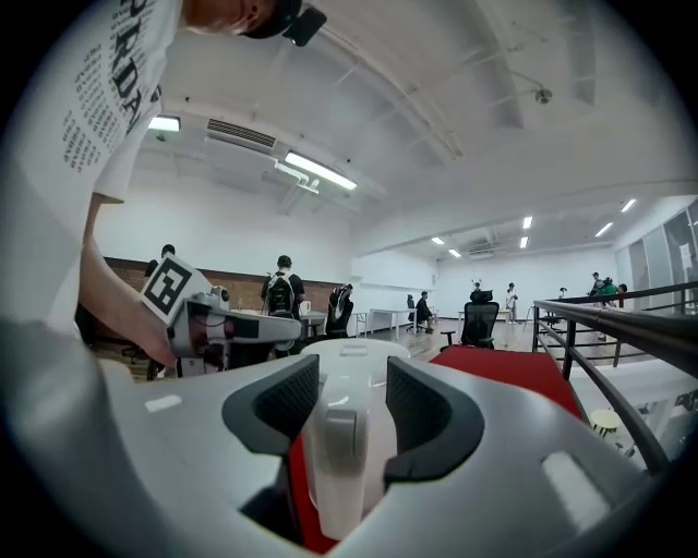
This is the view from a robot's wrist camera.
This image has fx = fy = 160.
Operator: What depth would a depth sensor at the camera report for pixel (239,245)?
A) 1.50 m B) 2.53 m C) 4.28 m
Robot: B
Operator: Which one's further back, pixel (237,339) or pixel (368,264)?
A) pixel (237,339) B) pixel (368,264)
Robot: B
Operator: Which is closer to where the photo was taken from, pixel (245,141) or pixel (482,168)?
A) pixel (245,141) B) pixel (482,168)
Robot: A
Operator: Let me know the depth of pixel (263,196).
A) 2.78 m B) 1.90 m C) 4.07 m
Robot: A
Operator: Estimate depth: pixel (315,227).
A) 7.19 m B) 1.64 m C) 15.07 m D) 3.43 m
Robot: D
